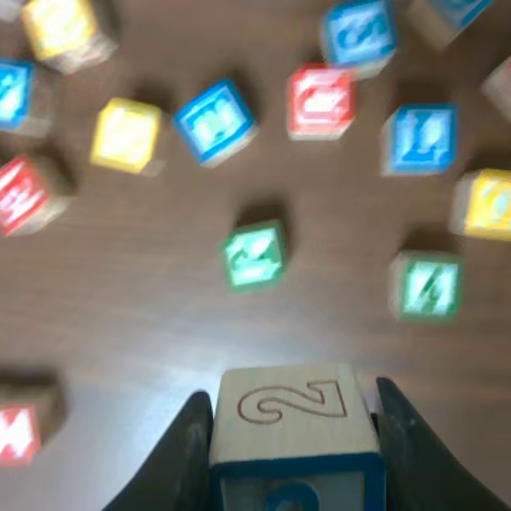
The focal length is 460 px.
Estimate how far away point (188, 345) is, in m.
0.293
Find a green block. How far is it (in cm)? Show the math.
Pixel: (256, 243)
Edge pixels: (249, 225), (261, 287)
Span in pixels = sqrt((261 - 249)**2 + (287 - 225)**2) = 63 px
Actual span ~ 3.4 cm
Depth = focal length * actual span / span in pixels = 460 * 3.4 / 63 = 24.8 cm
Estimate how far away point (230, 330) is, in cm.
29.0
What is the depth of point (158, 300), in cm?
29.1
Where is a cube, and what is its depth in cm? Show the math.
Pixel: (496, 192)
Edge pixels: (488, 237), (497, 171)
Span in pixels = sqrt((497 - 488)**2 + (237 - 171)**2) = 67 px
Actual span ~ 3.5 cm
Depth = focal length * actual span / span in pixels = 460 * 3.5 / 67 = 24.0 cm
